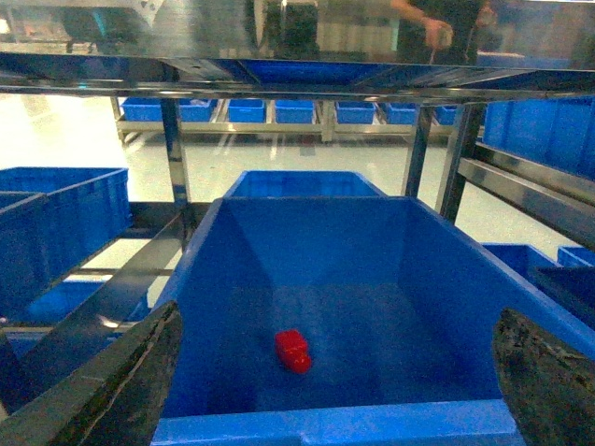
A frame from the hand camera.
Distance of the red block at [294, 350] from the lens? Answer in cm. It's about 47.3cm away.
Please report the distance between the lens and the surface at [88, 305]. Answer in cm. 55.4cm.
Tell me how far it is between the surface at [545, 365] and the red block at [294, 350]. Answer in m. Approximately 0.418m.
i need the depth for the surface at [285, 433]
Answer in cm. Roughly 19.8cm from the viewpoint.
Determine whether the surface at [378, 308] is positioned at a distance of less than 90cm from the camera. yes
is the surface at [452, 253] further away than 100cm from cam no
